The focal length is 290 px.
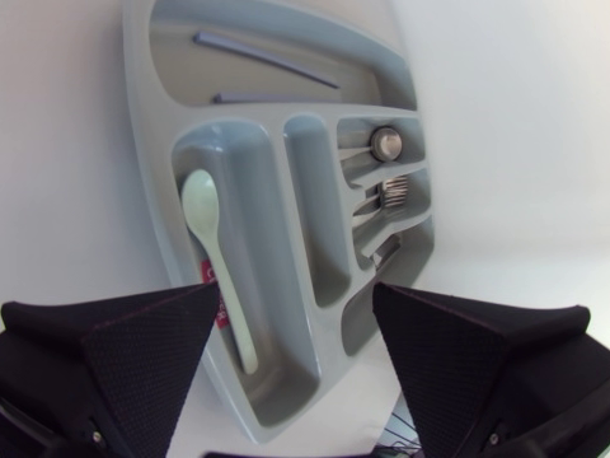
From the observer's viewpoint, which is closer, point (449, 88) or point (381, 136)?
point (381, 136)

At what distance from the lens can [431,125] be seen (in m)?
0.595

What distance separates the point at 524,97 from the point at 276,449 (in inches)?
28.80

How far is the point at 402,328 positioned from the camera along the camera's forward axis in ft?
0.270

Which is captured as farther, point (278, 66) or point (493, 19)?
point (493, 19)

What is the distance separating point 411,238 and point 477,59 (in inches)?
17.69

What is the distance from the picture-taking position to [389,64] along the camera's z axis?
1.069ft

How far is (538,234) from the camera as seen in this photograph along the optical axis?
0.523m

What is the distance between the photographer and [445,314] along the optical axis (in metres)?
0.062

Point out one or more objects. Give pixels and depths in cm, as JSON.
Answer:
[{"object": "grey organizer", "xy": [145, 166], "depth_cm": 10.3}, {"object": "pale green spoon", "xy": [216, 267], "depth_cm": 16.0}, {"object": "shiny spoon", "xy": [385, 141], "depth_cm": 33.9}]

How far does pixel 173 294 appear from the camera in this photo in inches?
3.05

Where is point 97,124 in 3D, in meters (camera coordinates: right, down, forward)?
(-0.101, -0.050, 0.107)

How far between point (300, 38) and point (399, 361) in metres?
0.246

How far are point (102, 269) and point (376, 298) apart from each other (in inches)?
4.85

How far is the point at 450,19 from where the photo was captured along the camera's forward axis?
460 millimetres

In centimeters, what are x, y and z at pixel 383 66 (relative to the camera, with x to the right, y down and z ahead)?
(10.6, -21.6, 33.3)

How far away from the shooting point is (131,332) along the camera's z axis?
0.174 feet

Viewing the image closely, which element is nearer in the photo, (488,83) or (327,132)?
(327,132)
